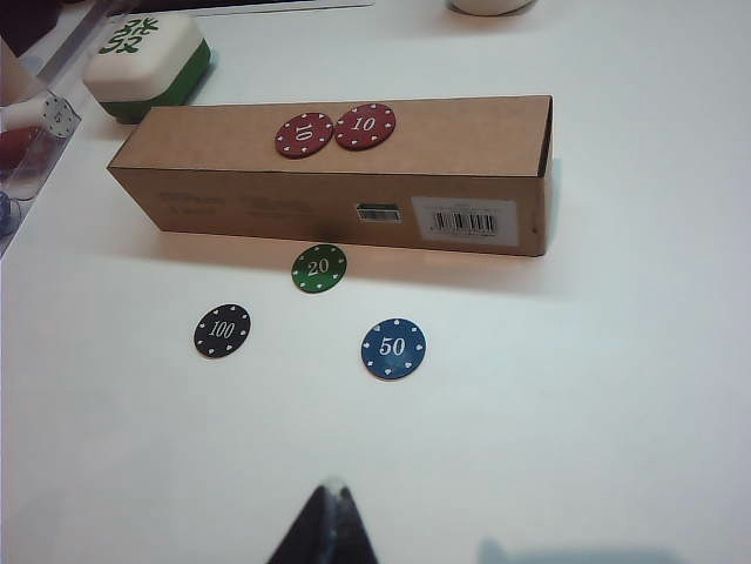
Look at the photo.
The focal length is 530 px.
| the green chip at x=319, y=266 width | 4 centimetres |
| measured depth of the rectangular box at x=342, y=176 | 31 centimetres |
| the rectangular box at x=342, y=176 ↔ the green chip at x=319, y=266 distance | 7 centimetres |
